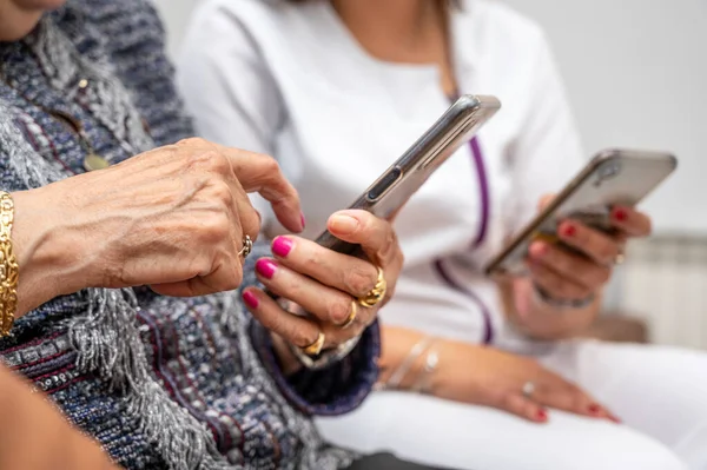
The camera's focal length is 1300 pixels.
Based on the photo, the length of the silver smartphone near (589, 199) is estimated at 14.0 cm.
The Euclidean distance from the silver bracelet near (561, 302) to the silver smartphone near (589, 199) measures 13.7 cm.
